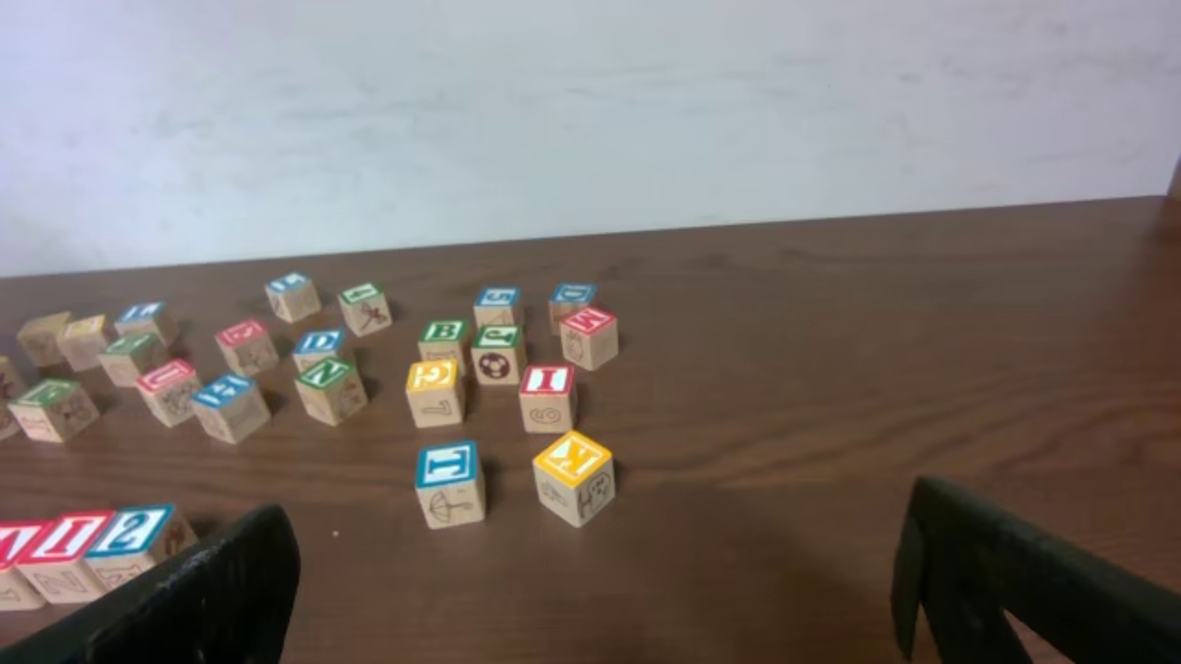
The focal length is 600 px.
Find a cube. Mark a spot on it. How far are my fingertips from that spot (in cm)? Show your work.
Where the fingertips would meet: at (583, 549), depth ≈ 9.5 cm
Cube: at (572, 463), depth ≈ 30.3 cm
Ahead = object depth - fingertip depth = 30.3 - 9.5 = 20.8 cm
Right of the fingertips ≈ -0.6 cm
Down from the fingertips ≈ 3.3 cm
Distance = √(ahead² + right² + down²) = √(20.8² + (-0.6)² + 3.3²) = 21.1 cm
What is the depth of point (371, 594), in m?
0.282
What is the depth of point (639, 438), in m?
0.360
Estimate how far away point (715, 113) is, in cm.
55.7
